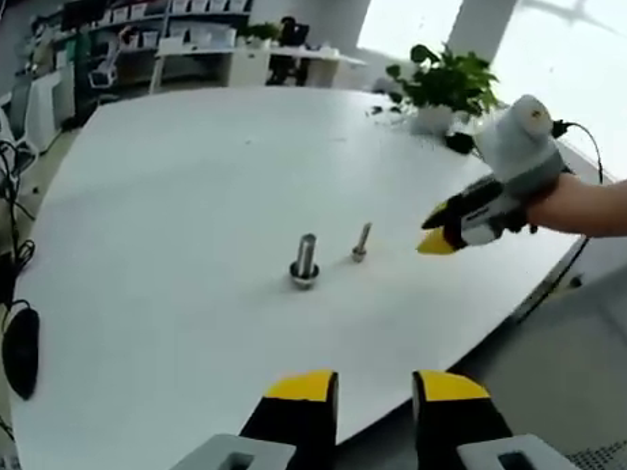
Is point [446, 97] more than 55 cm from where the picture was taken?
yes
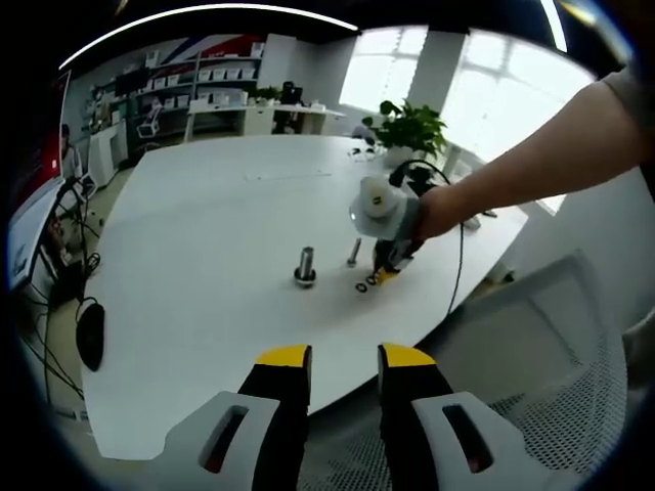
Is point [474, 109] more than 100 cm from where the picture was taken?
yes
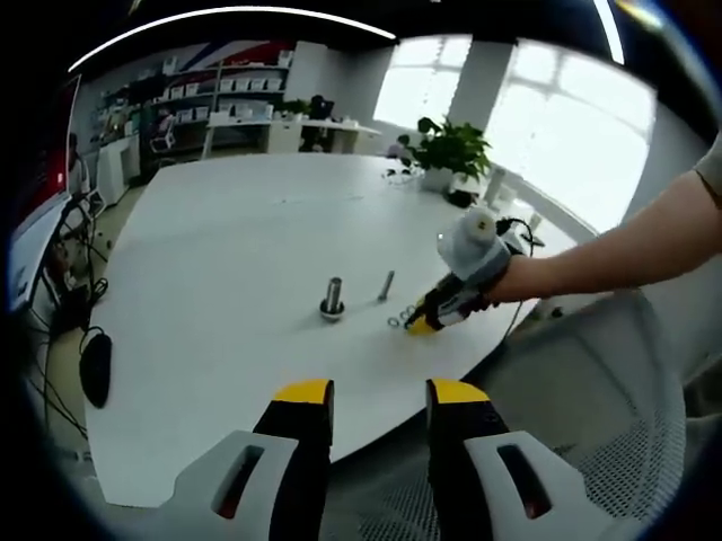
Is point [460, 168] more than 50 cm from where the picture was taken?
yes
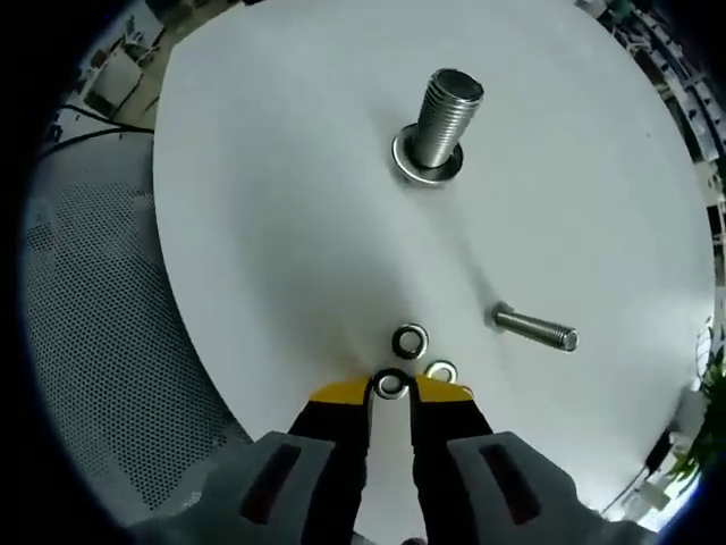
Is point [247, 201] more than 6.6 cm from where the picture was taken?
yes
